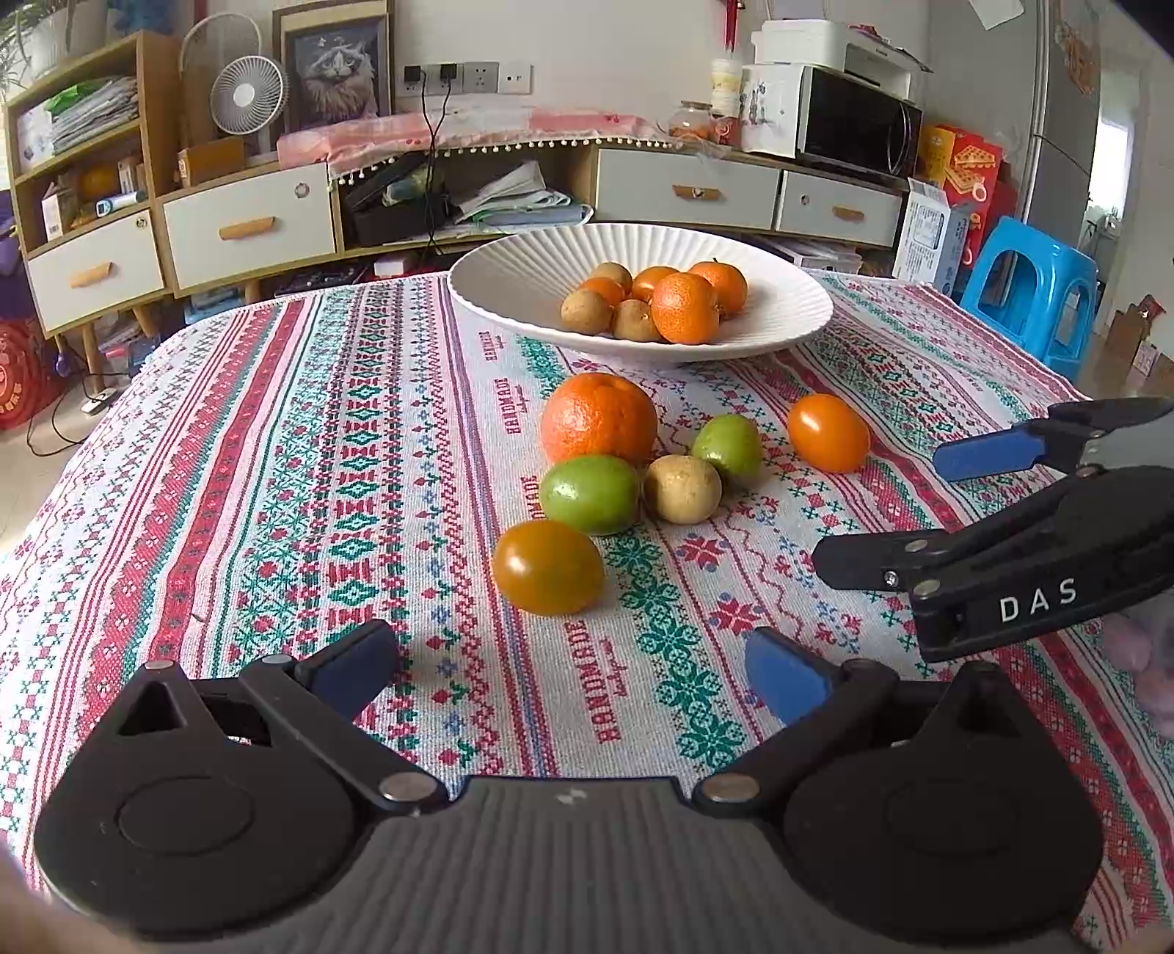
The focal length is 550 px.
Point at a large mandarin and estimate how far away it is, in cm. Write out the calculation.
Position in the image: (599, 419)
Endpoints: (541, 416), (658, 421)
Apparent size = sqrt((658 - 541)^2 + (421 - 416)^2) = 117 px
Physical size ≈ 4.3 cm
Distance from the camera = focal length * physical size / apparent size = 550 * 4.3 / 117 = 20.2 cm
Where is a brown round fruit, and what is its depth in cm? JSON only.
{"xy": [683, 489], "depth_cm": 17.8}
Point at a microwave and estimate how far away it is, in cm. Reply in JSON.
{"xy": [855, 122], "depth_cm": 98.5}
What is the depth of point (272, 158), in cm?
83.4
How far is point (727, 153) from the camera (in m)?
1.029
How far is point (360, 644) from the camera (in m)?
0.117
